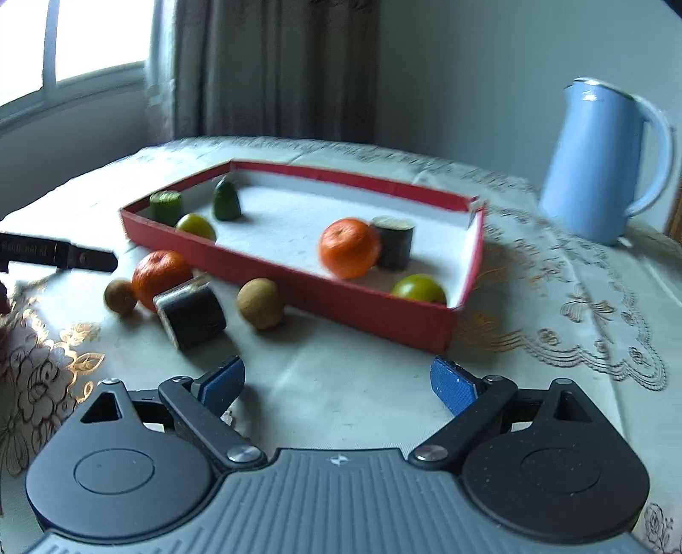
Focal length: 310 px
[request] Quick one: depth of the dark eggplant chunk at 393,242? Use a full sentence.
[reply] The dark eggplant chunk at 393,242 lies at roughly 233 millimetres from the camera.
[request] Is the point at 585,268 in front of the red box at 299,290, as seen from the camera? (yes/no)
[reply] No
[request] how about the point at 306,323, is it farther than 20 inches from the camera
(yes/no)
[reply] No
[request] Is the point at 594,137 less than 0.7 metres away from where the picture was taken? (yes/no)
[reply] Yes
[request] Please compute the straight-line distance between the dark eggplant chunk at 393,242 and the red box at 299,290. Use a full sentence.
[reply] Taking depth into account, the dark eggplant chunk at 393,242 and the red box at 299,290 are 85 millimetres apart.
